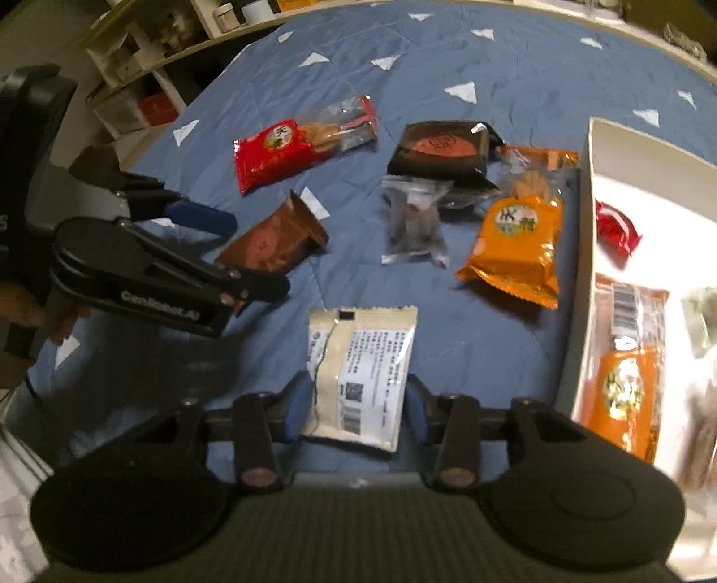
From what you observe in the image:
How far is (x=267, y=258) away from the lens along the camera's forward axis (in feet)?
0.705

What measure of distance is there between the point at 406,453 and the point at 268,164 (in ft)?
0.765

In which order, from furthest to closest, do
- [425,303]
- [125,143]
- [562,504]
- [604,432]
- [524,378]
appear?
[125,143]
[425,303]
[524,378]
[604,432]
[562,504]

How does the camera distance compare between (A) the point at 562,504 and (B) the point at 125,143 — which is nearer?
(A) the point at 562,504

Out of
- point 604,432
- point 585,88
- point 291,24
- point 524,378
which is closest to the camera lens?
point 604,432

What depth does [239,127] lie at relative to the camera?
0.303 meters

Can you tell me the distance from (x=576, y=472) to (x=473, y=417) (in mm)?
35

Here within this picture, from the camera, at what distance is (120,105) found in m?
0.969

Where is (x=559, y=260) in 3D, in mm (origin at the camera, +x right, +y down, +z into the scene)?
(127, -28, 183)

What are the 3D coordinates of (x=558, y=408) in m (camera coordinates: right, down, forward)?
(0.099, 0.052, 0.138)

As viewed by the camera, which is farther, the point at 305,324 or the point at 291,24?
the point at 291,24

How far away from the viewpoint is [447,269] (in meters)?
0.198

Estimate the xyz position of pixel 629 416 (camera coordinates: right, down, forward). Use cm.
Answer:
(12.3, 5.1, 10.7)

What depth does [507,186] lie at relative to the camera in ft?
0.635

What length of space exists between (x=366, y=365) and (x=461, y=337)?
0.067 metres

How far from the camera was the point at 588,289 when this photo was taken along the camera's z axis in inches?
5.13

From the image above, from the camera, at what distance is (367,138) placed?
0.839 ft

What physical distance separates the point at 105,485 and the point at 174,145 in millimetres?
396

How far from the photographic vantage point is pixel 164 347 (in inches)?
8.43

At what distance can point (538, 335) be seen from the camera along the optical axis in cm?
16.8

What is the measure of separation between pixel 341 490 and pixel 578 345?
13.2 centimetres

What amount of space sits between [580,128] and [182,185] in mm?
378
